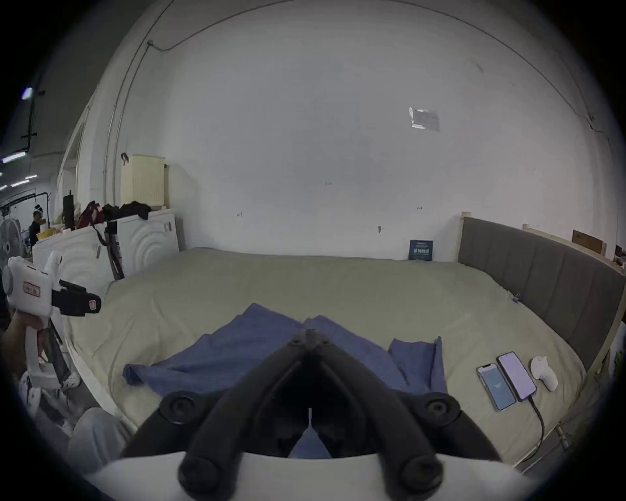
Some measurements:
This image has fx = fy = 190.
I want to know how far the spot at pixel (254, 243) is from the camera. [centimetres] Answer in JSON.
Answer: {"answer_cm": 130.8}
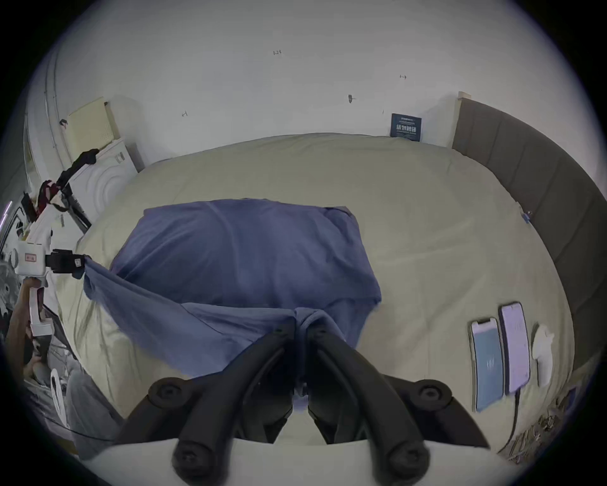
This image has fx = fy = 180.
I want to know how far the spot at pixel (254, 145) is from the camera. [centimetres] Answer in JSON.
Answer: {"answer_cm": 75.1}
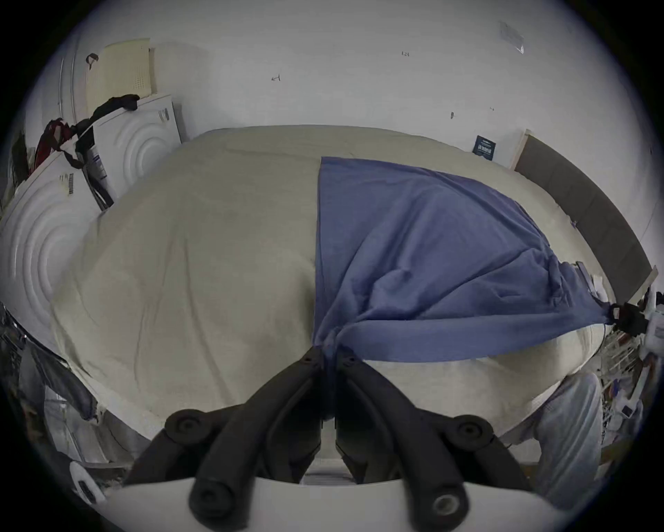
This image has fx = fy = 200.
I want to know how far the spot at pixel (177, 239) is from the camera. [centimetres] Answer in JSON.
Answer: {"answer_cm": 25.8}
